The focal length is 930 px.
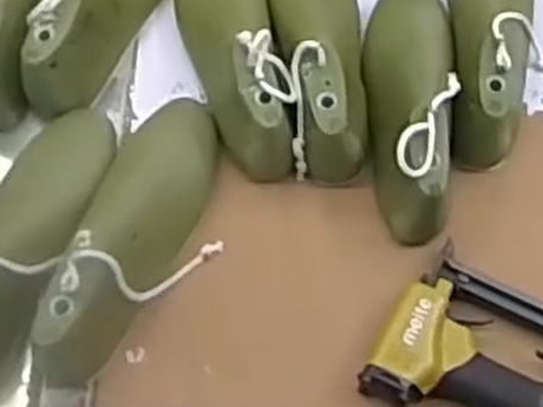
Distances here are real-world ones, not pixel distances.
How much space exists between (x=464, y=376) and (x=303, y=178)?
0.737 ft

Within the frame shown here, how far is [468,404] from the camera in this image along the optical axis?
2.390ft

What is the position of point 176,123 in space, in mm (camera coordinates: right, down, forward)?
(-83, -71, 830)

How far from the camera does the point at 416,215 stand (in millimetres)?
755

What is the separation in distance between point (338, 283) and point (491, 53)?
238 mm

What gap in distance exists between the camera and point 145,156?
0.821m

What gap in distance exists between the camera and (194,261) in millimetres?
792

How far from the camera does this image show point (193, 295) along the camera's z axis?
30.87 inches

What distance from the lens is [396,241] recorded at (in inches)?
31.69

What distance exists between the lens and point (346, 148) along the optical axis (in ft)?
2.511

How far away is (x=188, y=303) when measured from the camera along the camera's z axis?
2.560 ft

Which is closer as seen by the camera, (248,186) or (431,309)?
(431,309)

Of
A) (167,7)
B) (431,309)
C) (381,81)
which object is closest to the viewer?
(431,309)

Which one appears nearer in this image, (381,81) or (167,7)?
(381,81)

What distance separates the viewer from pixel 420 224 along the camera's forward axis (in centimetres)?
75.8

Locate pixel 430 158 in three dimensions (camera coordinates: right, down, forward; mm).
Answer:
(127, -36, 731)

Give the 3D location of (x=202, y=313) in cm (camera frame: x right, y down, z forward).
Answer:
(-5.6, 9.1, 78.1)

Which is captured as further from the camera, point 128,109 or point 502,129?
point 128,109

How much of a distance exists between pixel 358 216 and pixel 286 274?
8.2cm

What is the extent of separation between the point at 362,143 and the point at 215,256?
0.161 metres

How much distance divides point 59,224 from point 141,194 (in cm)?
7.1

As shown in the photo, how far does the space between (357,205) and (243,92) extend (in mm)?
147

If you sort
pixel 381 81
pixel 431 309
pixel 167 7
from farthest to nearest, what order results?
pixel 167 7, pixel 381 81, pixel 431 309
